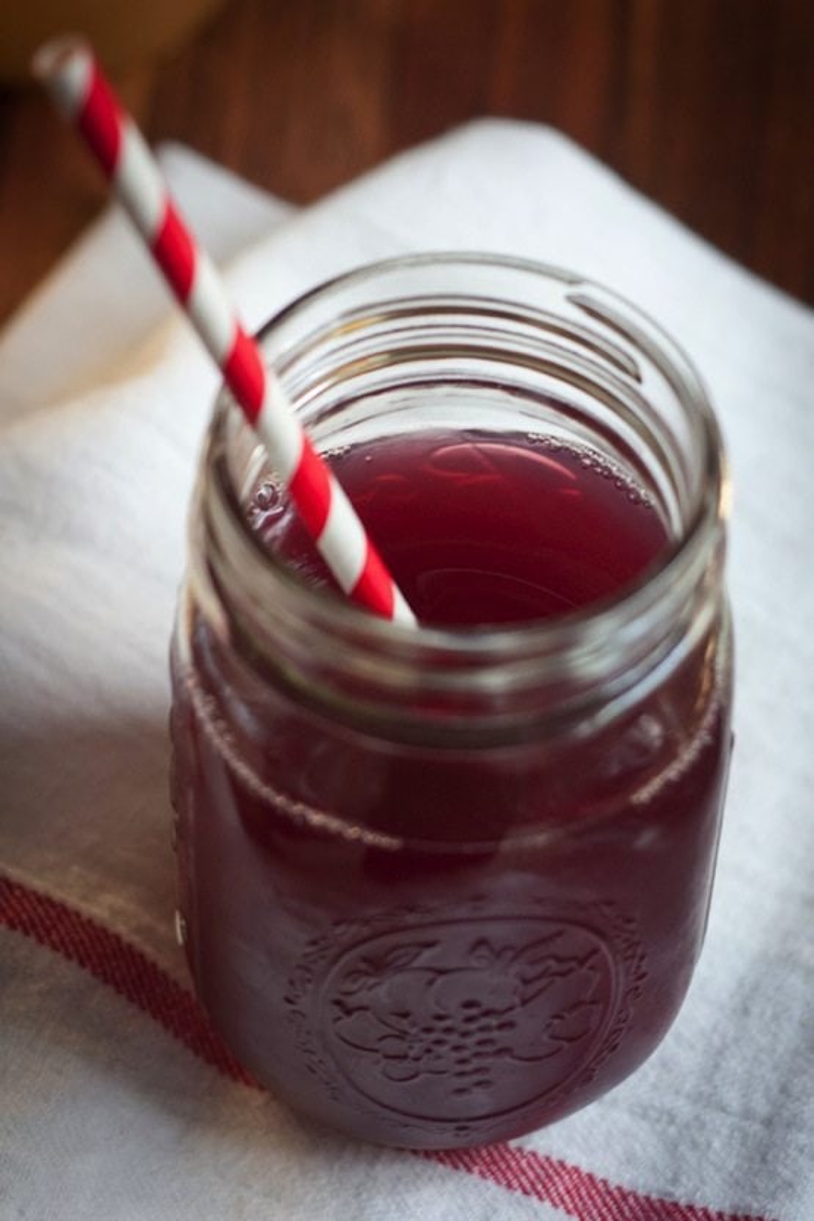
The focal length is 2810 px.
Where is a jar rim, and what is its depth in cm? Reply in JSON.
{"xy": [524, 630], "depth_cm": 37.9}
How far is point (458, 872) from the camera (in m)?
0.403
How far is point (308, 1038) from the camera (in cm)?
44.2
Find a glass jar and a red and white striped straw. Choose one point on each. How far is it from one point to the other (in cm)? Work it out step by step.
Glass jar: pixel (458, 762), depth ≈ 39.8 cm
Red and white striped straw: pixel (217, 323), depth ≈ 38.0 cm
Gap in the image plane ≈ 6.9 cm
Depth gap = 39.8 − 38.0 = 1.8 cm
Distance = √(gap in the image plane² + depth gap²) = √(6.9² + 1.8²) = 7.1 cm
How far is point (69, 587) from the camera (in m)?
0.524
